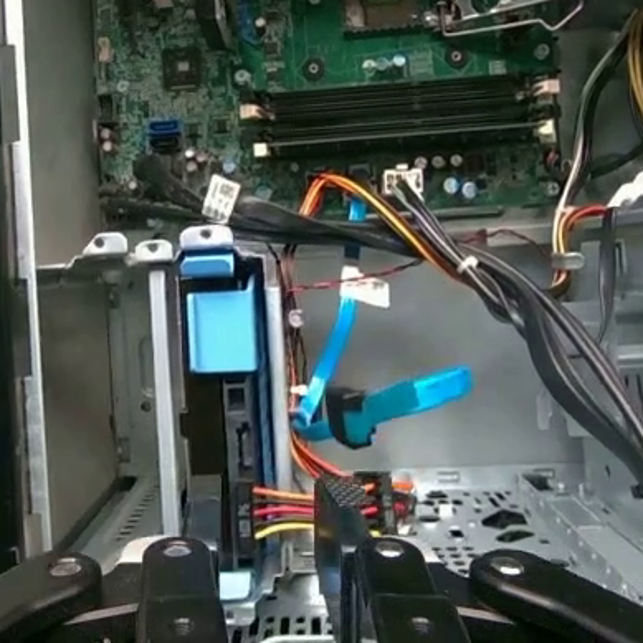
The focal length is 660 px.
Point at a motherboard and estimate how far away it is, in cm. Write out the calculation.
Position in the image: (311, 10)
Opposite edges: (96, 32), (554, 32)
Span in the image = 554 - 96 = 458 px
True span ≈ 24.7 cm
Depth = focal length * true span / span in the image = 660 * 24.7 / 458 = 35.6 cm
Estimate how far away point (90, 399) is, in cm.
33.4
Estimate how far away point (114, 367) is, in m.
0.38
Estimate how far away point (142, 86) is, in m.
0.37
